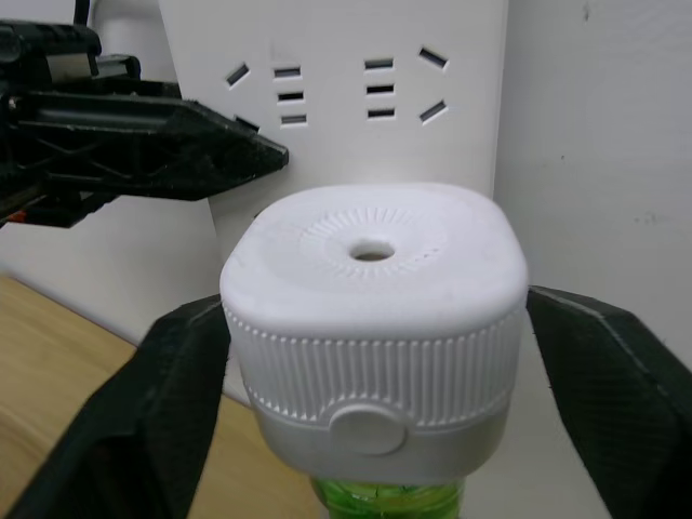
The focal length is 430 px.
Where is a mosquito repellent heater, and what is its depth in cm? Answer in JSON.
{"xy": [373, 314], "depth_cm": 6.6}
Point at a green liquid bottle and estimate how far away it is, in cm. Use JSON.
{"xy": [389, 501], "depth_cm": 9.3}
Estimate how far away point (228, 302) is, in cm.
7.6
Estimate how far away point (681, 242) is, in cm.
17.8
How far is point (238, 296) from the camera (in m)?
0.074
